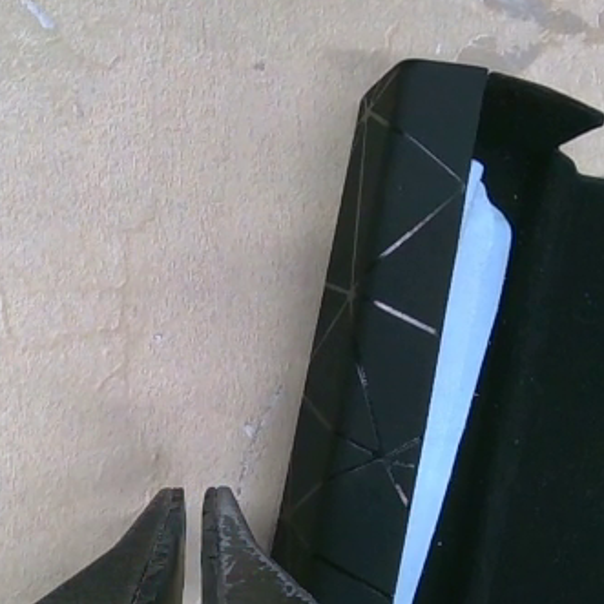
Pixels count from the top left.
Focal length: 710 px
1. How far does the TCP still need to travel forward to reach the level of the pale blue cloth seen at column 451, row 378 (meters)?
That'd be 0.044 metres.
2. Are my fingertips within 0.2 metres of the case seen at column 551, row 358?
Yes.
